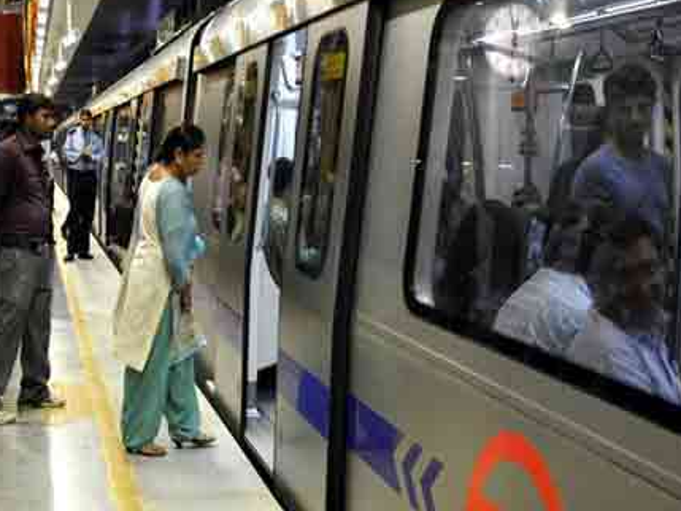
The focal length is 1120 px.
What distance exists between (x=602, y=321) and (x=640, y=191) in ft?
0.95

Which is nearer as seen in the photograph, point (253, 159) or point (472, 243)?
point (472, 243)

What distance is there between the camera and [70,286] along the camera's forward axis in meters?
11.6

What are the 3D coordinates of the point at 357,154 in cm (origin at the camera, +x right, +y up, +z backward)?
(6, 35, -386)

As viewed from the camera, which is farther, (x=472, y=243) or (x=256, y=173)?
(x=256, y=173)

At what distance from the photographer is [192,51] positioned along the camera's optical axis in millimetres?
8201

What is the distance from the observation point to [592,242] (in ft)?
8.33

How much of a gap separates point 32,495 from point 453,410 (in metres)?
2.38

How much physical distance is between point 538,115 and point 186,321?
9.52ft

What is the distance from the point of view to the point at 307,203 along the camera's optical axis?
4446 millimetres

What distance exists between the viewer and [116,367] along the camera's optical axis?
7.50 metres

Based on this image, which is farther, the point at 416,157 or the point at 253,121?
the point at 253,121

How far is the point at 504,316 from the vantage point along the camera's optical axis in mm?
2862

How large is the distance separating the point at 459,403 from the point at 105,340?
5901 mm

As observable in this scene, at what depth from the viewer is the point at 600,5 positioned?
8.44 ft

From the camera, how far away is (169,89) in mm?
10112

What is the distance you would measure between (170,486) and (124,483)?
212 millimetres

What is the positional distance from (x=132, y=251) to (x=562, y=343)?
307 centimetres

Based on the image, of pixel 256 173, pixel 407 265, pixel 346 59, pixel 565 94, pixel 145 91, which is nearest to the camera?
pixel 565 94

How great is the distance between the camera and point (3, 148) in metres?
5.75

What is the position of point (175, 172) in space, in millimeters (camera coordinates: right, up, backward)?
(-766, 387, -5164)

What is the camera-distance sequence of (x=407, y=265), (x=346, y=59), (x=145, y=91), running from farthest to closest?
(x=145, y=91)
(x=346, y=59)
(x=407, y=265)

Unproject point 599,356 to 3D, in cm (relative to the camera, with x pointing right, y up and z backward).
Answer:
(55, -22, -243)
